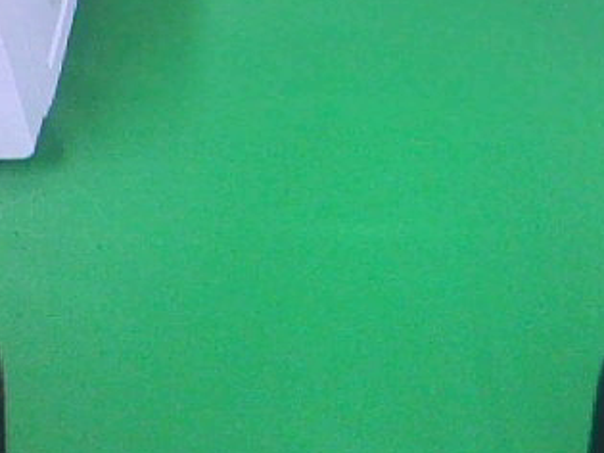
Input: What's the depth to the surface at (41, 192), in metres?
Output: around 0.507 m
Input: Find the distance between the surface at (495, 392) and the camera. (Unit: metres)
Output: around 0.442 m
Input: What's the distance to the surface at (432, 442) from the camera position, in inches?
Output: around 16.8 in
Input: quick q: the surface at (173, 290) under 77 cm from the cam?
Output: yes
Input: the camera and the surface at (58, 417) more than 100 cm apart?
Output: no
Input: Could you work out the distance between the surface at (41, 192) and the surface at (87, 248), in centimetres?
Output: around 4.7 cm
